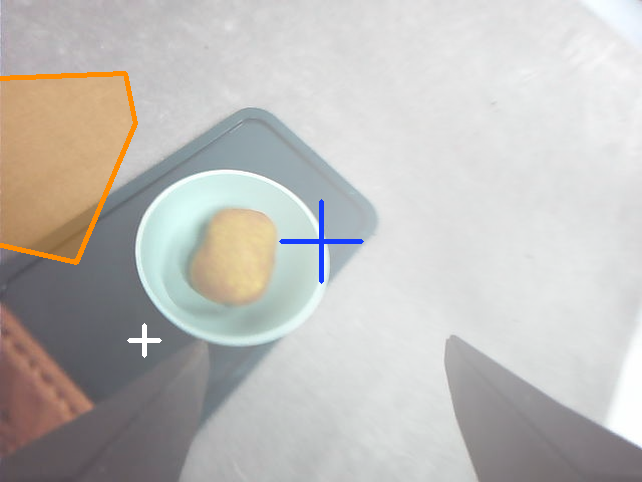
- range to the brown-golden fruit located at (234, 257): 30.4 cm.
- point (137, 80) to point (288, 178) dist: 15.6 cm.
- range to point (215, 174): 31.6 cm.
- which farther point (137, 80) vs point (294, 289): Point (137, 80).
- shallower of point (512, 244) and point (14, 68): Point (14, 68).
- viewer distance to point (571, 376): 40.8 cm.
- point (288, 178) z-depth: 40.1 cm.
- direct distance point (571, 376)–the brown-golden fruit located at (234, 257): 31.7 cm.
